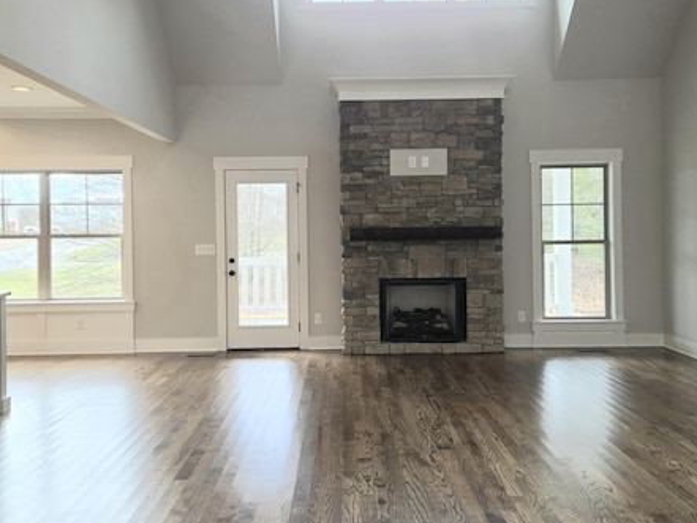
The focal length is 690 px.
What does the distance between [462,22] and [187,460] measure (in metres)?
5.89

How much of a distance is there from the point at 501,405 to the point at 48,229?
218 inches

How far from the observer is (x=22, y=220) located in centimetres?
798

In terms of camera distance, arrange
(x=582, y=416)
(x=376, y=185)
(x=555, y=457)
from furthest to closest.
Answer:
(x=376, y=185) > (x=582, y=416) > (x=555, y=457)

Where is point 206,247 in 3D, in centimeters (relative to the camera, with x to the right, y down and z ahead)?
(-163, -16, 794)

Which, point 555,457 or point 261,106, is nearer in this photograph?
point 555,457

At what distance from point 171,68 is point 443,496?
5.95 m

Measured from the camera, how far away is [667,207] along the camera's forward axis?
771 centimetres

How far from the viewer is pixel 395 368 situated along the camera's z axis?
6858mm

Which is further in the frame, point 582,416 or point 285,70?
point 285,70

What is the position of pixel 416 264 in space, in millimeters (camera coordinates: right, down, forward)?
(757, 36, 7703)

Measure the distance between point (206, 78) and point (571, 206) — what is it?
174 inches

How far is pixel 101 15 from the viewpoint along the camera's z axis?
554cm

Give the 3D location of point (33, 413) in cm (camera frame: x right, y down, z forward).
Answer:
(-236, 114, 520)

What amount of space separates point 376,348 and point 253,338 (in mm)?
1447

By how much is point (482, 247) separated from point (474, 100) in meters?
1.64

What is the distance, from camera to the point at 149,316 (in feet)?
26.1

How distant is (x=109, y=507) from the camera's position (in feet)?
10.8

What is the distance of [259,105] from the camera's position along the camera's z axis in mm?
7943

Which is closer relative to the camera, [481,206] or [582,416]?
[582,416]

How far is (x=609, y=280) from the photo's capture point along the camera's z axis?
7.96m

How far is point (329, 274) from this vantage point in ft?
26.1

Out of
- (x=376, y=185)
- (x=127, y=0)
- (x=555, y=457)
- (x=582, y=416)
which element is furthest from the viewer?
(x=376, y=185)
